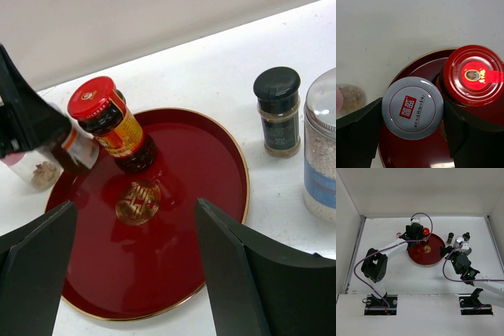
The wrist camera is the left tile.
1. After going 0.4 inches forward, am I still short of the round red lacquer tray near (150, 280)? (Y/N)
Y.
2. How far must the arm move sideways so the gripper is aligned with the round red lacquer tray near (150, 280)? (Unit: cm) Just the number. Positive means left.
-1.2
